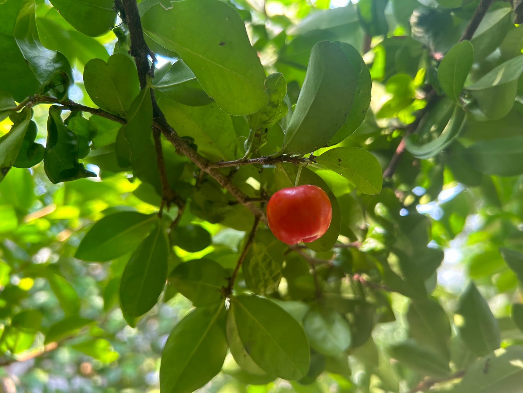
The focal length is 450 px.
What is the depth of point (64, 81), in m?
0.153
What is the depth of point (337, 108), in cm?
14.3
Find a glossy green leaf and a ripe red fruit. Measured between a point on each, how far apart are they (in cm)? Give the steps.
Glossy green leaf: pixel (321, 99), depth: about 14.3 cm
Ripe red fruit: pixel (299, 213), depth: about 14.2 cm
Gap in the image plane: about 3.7 cm
Depth gap = 14.3 - 14.2 = 0.1 cm
Total distance = sqrt(gap in the image plane^2 + depth gap^2) = sqrt(3.7^2 + 0.1^2) = 3.7 cm
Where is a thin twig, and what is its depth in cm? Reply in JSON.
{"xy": [66, 105], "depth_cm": 15.2}
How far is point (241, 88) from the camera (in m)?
0.136
